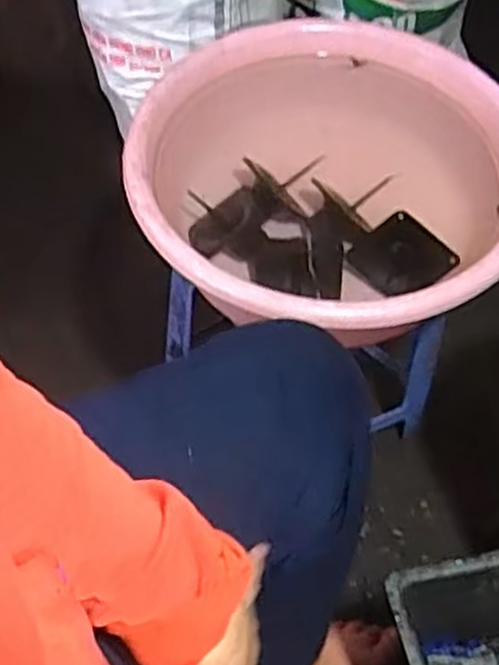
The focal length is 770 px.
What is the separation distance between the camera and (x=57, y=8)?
60.31 inches

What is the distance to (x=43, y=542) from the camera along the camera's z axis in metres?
0.351

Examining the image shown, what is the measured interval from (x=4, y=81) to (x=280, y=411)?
1420 millimetres

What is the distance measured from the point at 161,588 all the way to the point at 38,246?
3.965 feet

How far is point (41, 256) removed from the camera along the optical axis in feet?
4.738

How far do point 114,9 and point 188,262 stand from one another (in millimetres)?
757

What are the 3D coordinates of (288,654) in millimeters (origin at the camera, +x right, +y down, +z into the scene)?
(32, 265, 625)

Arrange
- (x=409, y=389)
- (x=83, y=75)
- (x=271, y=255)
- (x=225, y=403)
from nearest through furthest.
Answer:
(x=225, y=403), (x=271, y=255), (x=409, y=389), (x=83, y=75)

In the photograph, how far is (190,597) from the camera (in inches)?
14.77

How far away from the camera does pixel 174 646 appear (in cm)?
37.6

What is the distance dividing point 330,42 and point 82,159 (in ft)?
2.344

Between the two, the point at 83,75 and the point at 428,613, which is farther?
the point at 83,75

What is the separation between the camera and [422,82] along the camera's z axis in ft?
3.105

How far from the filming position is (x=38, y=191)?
5.122 feet

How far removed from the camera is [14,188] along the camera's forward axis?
1591 mm

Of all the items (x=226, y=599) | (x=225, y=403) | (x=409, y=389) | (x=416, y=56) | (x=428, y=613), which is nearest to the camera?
(x=226, y=599)

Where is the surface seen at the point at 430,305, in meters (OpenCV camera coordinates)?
(0.167, -0.024, 0.717)

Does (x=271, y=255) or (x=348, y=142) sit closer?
(x=271, y=255)

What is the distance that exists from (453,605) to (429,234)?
1.256 feet

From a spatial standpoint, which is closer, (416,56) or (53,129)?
(416,56)

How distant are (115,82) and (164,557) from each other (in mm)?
1212

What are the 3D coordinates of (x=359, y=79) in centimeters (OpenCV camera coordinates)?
(13.6, -31.1, 96.5)

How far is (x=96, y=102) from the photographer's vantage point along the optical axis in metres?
1.486
